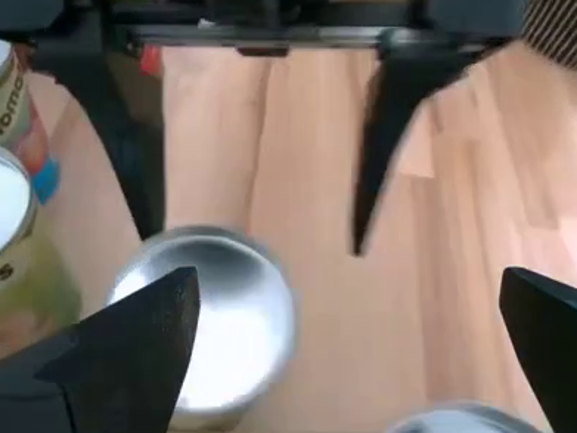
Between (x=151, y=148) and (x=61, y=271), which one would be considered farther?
(x=61, y=271)

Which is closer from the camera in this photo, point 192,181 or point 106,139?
point 106,139

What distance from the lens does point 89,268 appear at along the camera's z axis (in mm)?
283

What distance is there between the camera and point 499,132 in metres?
0.407

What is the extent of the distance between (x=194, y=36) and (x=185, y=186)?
0.523ft

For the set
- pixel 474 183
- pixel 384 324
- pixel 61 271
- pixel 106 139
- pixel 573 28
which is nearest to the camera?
pixel 106 139

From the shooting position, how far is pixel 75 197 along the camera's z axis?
1.011 feet

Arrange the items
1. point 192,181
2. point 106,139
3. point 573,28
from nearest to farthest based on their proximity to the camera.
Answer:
point 106,139
point 192,181
point 573,28

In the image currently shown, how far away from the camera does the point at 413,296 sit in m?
0.306

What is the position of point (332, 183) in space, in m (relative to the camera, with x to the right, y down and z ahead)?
(0.033, -0.024, 0.347)

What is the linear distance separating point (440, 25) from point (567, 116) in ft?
1.185

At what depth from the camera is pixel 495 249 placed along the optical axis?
1.103 feet

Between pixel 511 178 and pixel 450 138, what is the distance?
0.059 m

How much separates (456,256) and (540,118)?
0.636ft

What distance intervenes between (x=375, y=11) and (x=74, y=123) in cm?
25.2

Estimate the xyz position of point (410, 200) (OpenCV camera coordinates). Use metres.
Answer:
(0.091, -0.012, 0.349)

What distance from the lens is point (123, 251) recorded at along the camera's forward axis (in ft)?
0.959

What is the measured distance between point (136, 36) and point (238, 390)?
0.445ft

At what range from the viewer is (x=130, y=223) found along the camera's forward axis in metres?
0.303

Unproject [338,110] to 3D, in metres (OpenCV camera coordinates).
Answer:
(0.042, -0.088, 0.391)

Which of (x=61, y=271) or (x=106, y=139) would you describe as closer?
(x=106, y=139)

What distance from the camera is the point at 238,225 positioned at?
0.315m

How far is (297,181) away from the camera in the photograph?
0.342 meters
